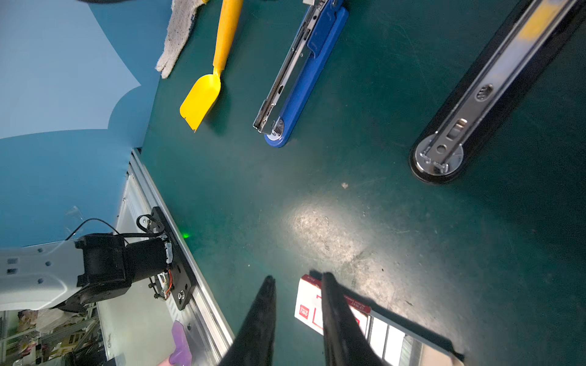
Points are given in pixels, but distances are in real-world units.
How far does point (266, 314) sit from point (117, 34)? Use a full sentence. In the real scene, point (117, 34) and point (266, 314) are separated by 59.8 cm, point to point.
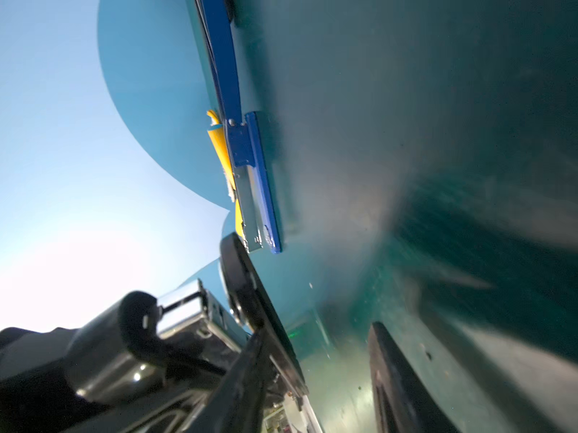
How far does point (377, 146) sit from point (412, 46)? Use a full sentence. In the real scene, point (412, 46) and point (377, 146) are separated by 3.2 cm, point to point.
